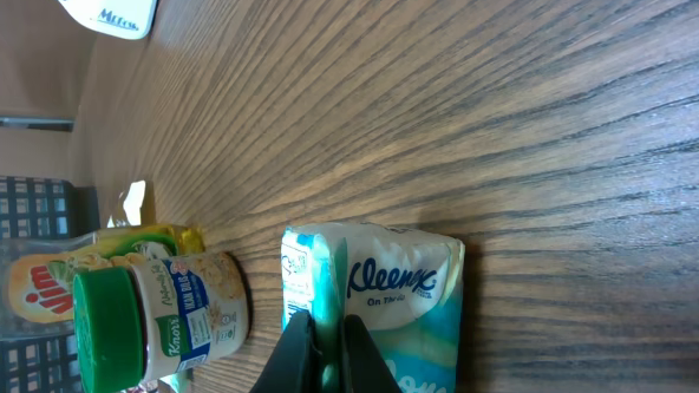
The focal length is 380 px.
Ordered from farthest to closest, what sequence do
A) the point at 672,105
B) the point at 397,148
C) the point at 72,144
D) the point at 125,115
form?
the point at 72,144 → the point at 125,115 → the point at 397,148 → the point at 672,105

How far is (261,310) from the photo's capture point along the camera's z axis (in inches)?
8.75

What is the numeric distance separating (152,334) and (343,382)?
0.15 metres

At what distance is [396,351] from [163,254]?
0.22 meters

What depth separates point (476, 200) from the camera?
0.12 m

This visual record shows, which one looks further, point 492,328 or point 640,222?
point 492,328

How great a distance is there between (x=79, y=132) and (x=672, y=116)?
915mm

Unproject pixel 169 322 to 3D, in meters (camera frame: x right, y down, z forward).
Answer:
(-0.095, 0.066, 0.198)

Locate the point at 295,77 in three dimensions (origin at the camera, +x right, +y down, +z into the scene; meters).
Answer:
(-0.026, -0.058, 0.185)

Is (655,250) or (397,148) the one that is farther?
(397,148)

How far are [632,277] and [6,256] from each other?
0.962 ft

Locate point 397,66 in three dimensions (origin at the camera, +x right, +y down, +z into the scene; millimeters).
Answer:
(17, -47, 139)

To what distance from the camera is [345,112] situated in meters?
0.16

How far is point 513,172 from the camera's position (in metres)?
0.11

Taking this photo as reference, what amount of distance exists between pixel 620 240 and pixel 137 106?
1.457 feet

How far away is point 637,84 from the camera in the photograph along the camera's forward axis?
8.8 cm

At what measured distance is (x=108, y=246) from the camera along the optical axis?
24.8 cm

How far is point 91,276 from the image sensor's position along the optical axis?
0.20 metres

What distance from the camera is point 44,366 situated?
0.52 meters

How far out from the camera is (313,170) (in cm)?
17.9

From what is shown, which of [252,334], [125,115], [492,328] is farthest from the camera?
[125,115]

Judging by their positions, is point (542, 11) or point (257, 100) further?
point (257, 100)

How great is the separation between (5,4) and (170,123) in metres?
0.41
